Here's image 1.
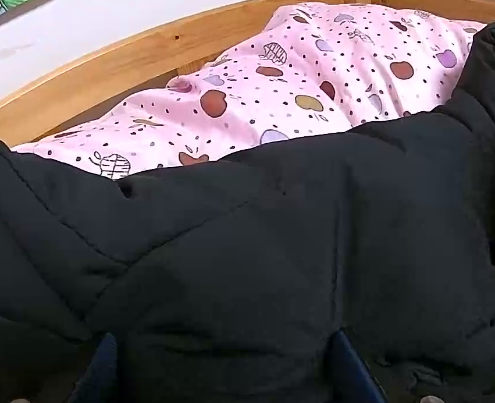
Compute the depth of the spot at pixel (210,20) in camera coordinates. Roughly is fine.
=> 385 mm
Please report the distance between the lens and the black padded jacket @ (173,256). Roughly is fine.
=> 94 mm
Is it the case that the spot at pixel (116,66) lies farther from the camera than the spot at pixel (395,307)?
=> Yes
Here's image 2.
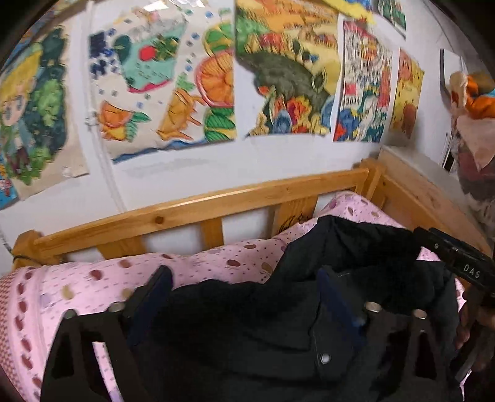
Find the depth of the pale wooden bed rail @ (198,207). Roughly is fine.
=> 364 mm
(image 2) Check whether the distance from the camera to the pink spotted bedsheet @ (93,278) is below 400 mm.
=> Yes
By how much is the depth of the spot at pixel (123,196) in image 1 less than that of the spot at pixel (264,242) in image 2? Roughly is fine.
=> 196 mm
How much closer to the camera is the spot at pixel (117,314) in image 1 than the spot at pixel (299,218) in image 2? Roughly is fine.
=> 408 mm
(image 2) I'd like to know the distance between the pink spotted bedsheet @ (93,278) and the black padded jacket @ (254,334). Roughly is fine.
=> 196 mm
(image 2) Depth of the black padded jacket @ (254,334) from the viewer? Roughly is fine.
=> 162 mm
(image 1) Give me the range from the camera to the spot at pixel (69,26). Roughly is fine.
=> 345 mm
